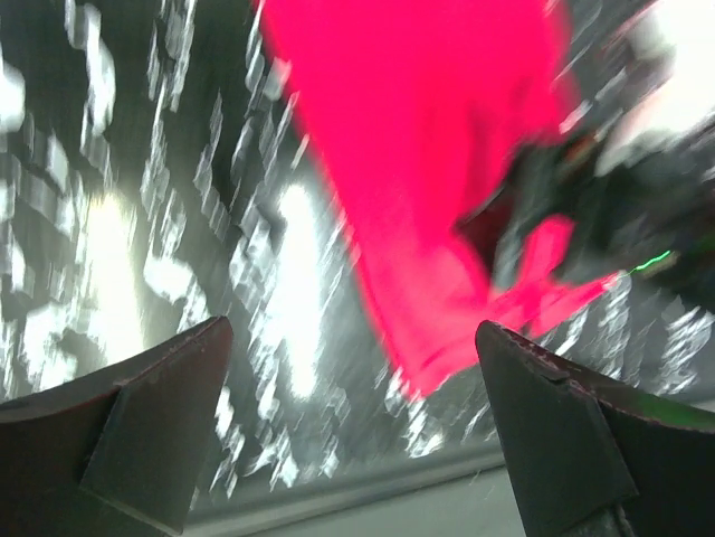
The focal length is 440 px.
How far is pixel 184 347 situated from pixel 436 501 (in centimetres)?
38.0

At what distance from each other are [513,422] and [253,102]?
255 mm

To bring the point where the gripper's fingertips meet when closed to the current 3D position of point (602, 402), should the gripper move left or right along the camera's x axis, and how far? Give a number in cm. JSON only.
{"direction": "right", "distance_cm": 4.6}

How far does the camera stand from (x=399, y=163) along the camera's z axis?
0.323 metres

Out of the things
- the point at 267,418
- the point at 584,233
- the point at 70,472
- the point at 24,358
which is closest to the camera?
the point at 70,472

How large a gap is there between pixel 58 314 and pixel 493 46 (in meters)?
0.359

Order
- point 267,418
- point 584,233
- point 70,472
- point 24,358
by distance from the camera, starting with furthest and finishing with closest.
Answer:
point 267,418, point 24,358, point 584,233, point 70,472

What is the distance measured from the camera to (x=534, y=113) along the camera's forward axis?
1.168 ft

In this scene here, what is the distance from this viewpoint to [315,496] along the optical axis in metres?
0.368

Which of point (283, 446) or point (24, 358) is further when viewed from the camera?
point (283, 446)

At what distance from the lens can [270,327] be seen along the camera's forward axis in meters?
0.324

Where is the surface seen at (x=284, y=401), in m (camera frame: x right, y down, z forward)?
(-0.058, 0.100, 0.340)

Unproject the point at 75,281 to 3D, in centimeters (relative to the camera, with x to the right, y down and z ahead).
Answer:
(-18.1, 0.6, 27.5)

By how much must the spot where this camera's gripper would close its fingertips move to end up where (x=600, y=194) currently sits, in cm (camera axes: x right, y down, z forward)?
(13.5, -6.3, 8.9)

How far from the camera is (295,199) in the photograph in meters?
0.309

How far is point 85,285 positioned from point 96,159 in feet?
0.263

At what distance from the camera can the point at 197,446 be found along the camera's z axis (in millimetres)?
118

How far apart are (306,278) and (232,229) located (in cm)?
6.3

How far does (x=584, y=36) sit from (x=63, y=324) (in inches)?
17.78

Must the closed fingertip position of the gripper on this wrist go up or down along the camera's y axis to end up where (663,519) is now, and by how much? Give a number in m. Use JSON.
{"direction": "down", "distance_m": 0.017}

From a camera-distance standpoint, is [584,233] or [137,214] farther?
[137,214]

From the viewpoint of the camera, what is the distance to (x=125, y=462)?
0.081 metres

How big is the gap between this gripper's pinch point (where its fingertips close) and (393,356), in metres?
0.222

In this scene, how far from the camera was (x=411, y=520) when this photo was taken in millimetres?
406

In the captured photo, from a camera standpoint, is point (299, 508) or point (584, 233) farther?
point (299, 508)

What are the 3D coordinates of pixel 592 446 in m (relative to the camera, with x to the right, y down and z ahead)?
(0.042, 0.031, 0.077)

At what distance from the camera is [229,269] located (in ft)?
0.999
